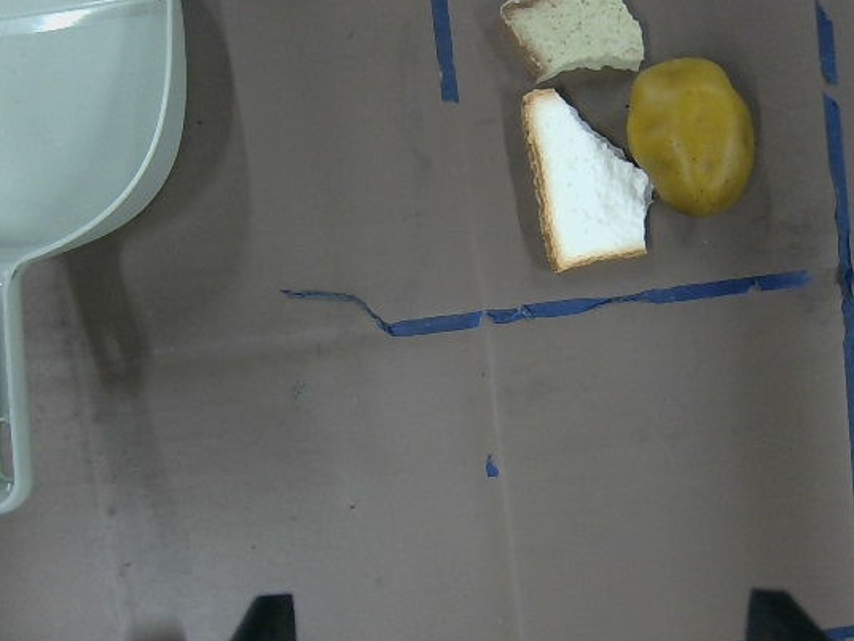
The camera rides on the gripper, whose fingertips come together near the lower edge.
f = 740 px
Quick one: fingertip distance to the bread slice at (593, 195)? Reply in plain English. Close to 329 millimeters.
The white dustpan at (69, 70) — how far ahead of the fingertips along the approach axis? Reply in plain English. 303 millimeters along the approach axis.
The gripper should point straight at the white dustpan at (69, 70). How far must it move in each in-plane direction? Reply in plain English. 249 millimeters left and 188 millimeters up, roughly.
